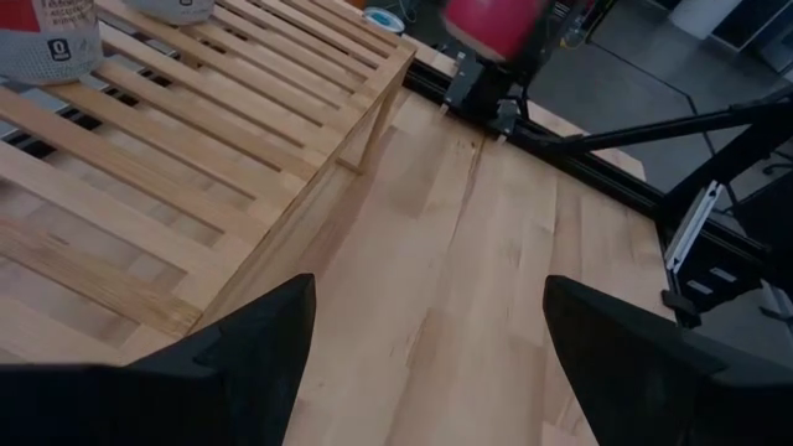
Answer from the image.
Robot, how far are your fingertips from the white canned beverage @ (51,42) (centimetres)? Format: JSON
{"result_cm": 21.8}
